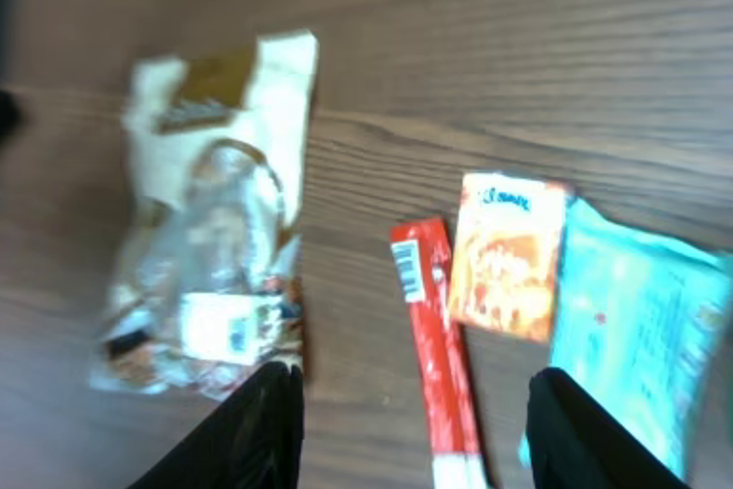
(1) Suppose the Pantree snack pouch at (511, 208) gets bumped rightward in the photo. Does that move it toward the centre?
Solution: no
(2) In a horizontally flipped, selfie-style version of this photo, is the Pantree snack pouch on the left or right?
Solution: left
